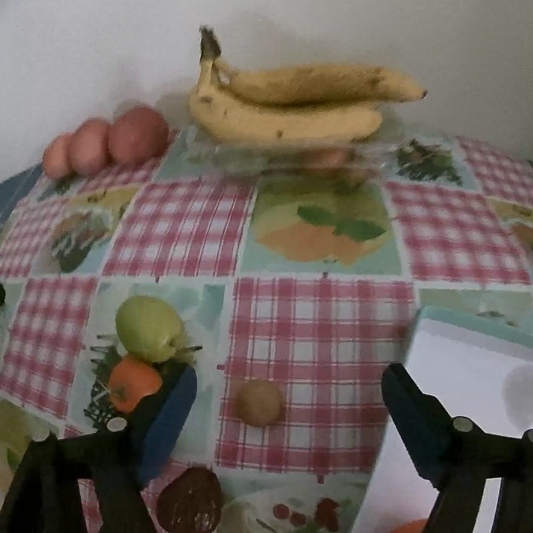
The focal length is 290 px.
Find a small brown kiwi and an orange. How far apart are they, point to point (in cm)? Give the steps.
Small brown kiwi: pixel (260, 402), depth ≈ 13.9 cm
Orange: pixel (133, 386), depth ≈ 13.5 cm
Offset in the image plane ≈ 7.2 cm
Depth offset = 13.9 − 13.5 = 0.4 cm
Distance = √(offset in the image plane² + depth offset²) = √(7.2² + 0.4²) = 7.2 cm
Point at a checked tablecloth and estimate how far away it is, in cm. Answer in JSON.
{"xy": [316, 307], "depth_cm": 18.3}
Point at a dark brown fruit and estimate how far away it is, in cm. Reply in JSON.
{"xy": [191, 507], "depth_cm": 10.8}
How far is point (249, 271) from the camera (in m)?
0.198
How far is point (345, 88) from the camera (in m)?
0.197
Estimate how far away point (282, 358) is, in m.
0.172
